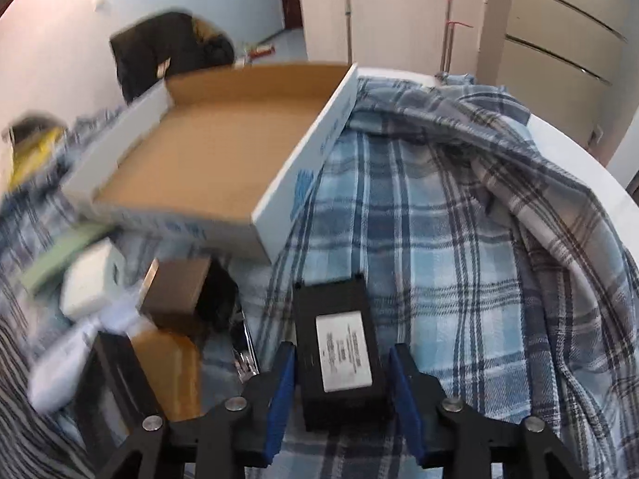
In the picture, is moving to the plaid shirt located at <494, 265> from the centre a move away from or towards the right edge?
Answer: towards
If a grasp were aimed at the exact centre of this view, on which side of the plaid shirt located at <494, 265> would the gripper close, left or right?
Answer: left
